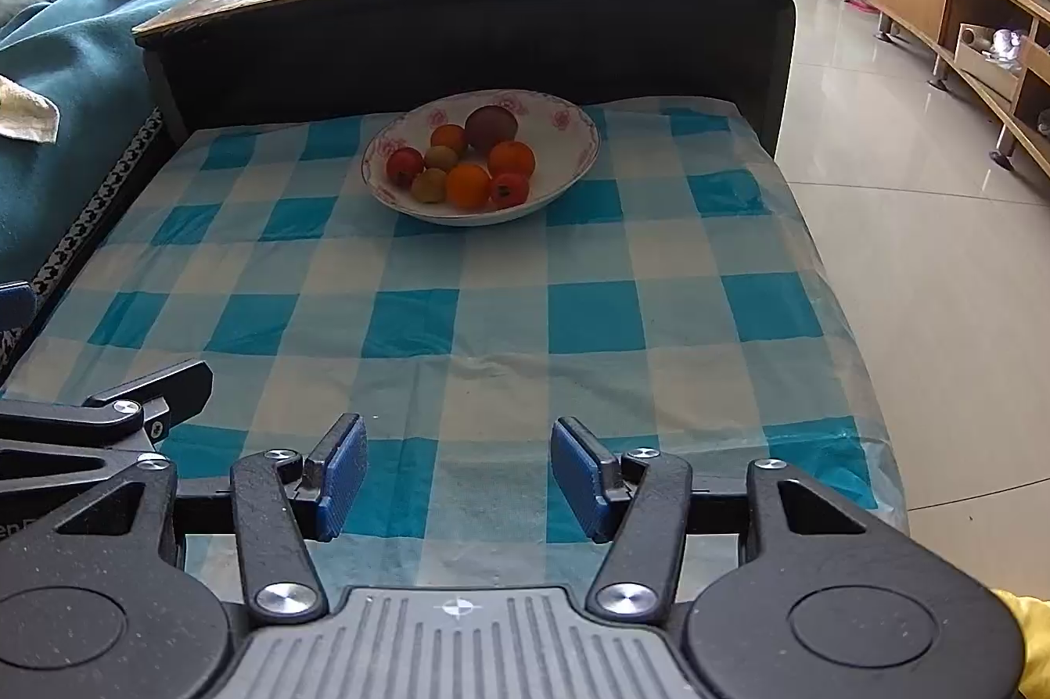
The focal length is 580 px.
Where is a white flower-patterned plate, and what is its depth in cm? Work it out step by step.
Position in the image: (560, 133)
Edge pixels: (363, 178), (599, 137)
Apparent size = sqrt((599 - 363)^2 + (178 - 137)^2) = 240 px
Actual size ≈ 17.8 cm
Distance = focal length * actual size / apparent size = 580 * 17.8 / 240 = 43.0 cm
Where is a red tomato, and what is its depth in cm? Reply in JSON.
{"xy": [404, 165], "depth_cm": 42.9}
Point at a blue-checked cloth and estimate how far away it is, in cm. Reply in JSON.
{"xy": [664, 306], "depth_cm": 33.0}
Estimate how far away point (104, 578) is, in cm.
5.2
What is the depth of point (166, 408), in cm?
14.6
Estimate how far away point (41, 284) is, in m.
0.41
